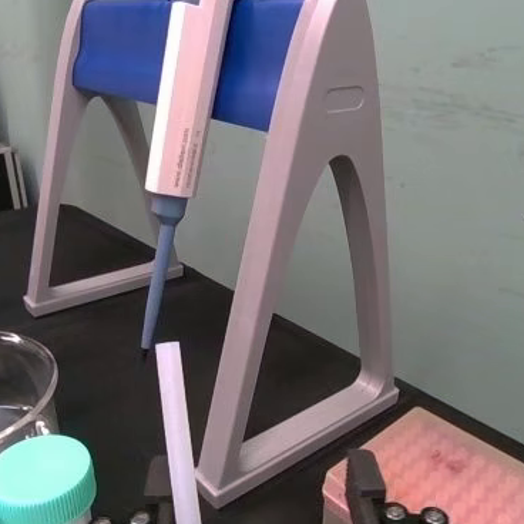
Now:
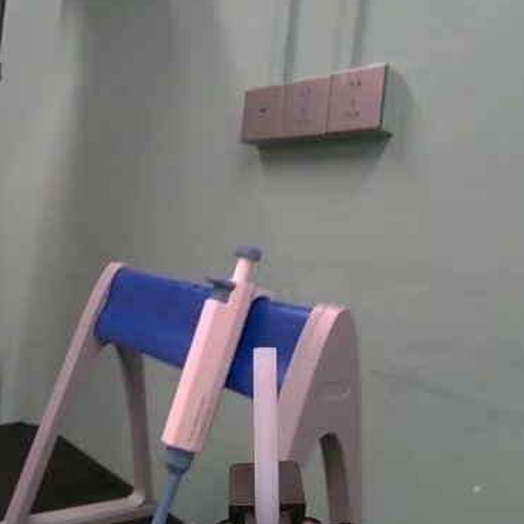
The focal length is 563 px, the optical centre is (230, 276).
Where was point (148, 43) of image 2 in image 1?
out of view
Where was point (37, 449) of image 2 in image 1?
[42, 221]
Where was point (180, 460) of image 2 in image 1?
[169, 208]
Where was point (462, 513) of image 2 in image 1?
[509, 244]
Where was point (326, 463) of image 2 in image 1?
[341, 189]
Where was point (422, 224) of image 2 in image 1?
out of view
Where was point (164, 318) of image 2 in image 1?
[140, 48]
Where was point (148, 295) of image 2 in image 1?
[120, 24]
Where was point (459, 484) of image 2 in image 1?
[508, 215]
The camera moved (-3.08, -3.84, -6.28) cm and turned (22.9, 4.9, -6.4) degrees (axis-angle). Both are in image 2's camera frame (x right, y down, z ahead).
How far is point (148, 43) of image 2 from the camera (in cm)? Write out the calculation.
Match in image 1: out of view, so can't triangulate
Depth ≈ 118.2 cm
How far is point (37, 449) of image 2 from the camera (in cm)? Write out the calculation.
Match in image 1: (42, 221)
Lens distortion: small
Without the rotation = (42, 221) rotated by (-22.9, -4.9, 6.4) degrees = (-27, 428)
Shift in x = -27 - 37 = -64 px
Pixels from centre = -27 - 230 = -257 px
Depth = (focal length × move right - pixels from centre × move ahead) / shift = (563 × (-3.08) - (-257) × (-6.28)) / (-64) = (-1734.04 - 1613.96) / (-64) = -3348 / (-64) = 52.3 cm
